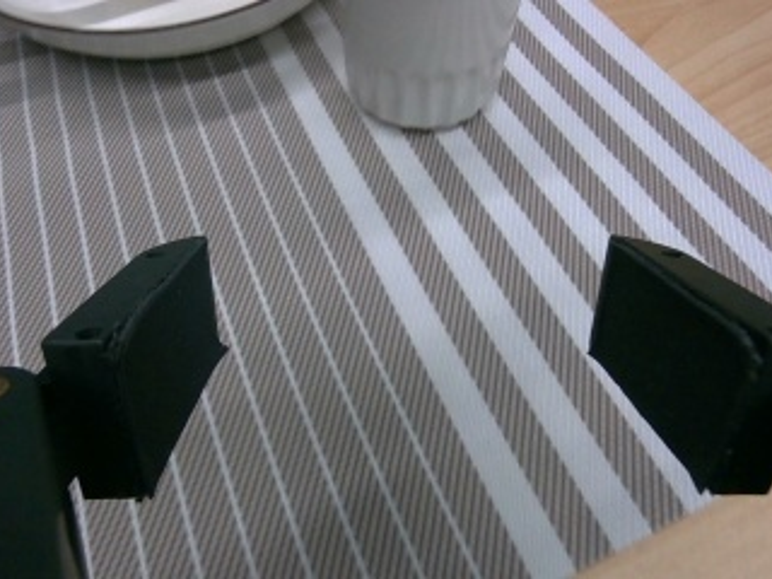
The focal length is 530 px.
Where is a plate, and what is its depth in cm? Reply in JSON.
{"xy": [117, 30], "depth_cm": 18.9}
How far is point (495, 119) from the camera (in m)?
0.21
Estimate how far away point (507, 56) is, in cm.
22.6
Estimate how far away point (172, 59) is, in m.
0.23
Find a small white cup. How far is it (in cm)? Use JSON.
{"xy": [425, 44], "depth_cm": 17.0}
